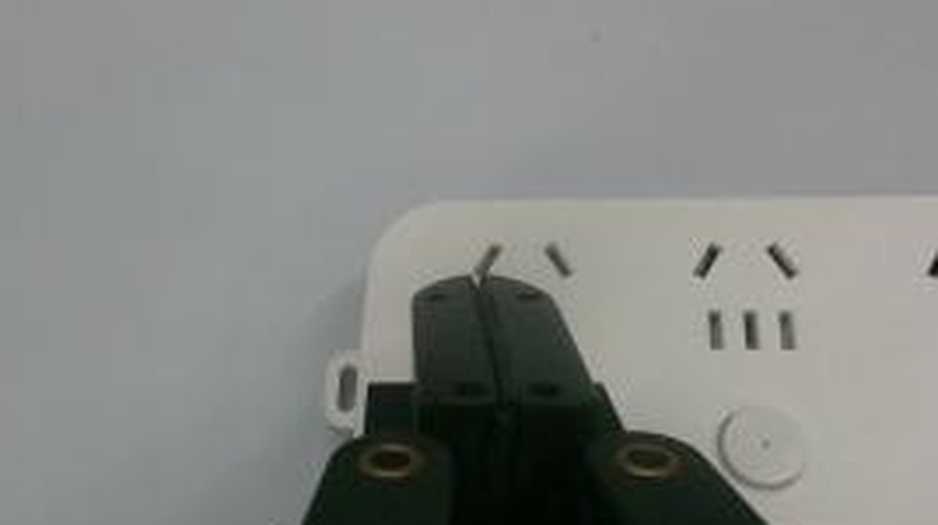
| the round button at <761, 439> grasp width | 1.4 centimeters |
